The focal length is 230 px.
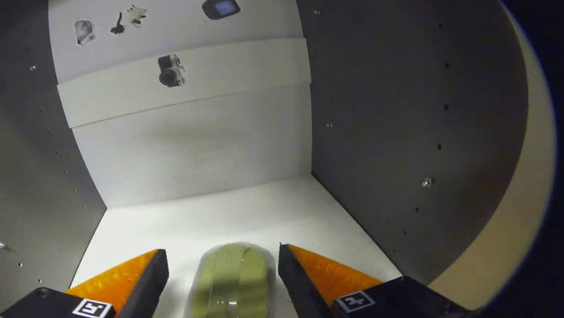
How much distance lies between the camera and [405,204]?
187 mm

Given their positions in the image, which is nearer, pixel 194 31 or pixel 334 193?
pixel 194 31

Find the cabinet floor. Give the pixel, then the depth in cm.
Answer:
[215, 215], 28.6 cm

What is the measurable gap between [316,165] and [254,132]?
4.36 inches

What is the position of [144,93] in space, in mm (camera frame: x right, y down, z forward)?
(-163, -92, 237)

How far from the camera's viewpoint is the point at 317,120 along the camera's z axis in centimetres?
31.5

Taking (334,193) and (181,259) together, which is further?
(334,193)

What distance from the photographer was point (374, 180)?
228 millimetres

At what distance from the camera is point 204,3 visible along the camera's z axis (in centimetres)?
21.1

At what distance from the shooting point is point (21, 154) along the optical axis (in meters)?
0.122

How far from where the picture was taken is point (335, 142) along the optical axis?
0.289 meters

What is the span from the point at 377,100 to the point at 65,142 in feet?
1.213

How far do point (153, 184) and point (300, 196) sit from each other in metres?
0.211

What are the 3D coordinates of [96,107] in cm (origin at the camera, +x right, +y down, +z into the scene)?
(-22.8, -7.6, 21.9)

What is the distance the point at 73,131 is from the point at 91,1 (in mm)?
212

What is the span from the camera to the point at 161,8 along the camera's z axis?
0.196 metres

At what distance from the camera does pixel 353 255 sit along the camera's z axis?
22.0cm
